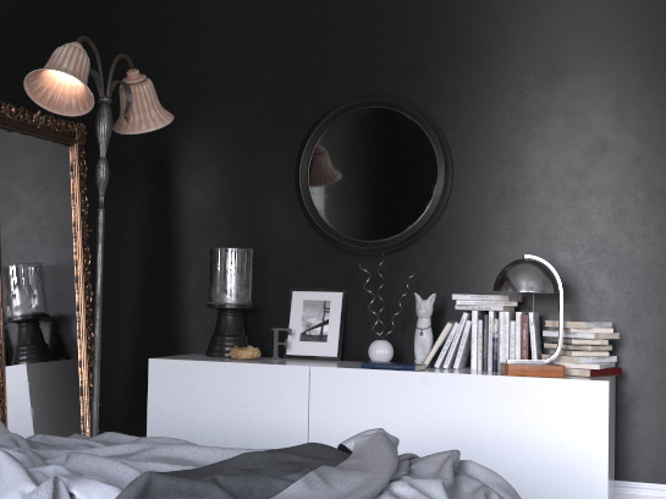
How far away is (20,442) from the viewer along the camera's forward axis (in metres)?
3.57

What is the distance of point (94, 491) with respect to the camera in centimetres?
281

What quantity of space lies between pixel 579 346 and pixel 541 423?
0.48 metres

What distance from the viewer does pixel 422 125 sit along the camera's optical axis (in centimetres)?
609

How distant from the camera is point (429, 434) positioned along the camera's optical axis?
5383mm

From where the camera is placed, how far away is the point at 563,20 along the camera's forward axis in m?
5.93

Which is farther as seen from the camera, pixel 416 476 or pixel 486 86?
pixel 486 86

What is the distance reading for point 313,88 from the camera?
6.34m

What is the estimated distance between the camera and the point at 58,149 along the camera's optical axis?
19.2 ft

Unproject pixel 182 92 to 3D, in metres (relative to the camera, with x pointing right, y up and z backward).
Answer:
(-0.92, 0.96, -6.59)

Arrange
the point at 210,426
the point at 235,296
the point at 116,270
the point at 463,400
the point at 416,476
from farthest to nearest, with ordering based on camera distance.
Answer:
1. the point at 116,270
2. the point at 235,296
3. the point at 210,426
4. the point at 463,400
5. the point at 416,476

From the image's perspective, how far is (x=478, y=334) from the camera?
566cm

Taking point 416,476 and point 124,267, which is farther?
point 124,267

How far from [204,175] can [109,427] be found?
1.64 metres

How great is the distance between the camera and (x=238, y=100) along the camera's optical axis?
6476 millimetres

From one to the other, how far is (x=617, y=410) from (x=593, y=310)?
1.75 ft

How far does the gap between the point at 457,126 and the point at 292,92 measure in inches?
39.7

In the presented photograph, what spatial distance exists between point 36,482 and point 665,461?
3788mm

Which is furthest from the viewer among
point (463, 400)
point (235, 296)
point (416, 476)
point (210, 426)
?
point (235, 296)

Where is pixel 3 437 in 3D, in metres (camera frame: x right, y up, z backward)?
(-1.15, -0.65, -3.72)

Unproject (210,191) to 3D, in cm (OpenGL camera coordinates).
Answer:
(-74, 35, -651)

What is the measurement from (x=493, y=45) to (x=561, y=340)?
5.64 ft

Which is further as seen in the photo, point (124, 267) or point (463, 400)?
point (124, 267)
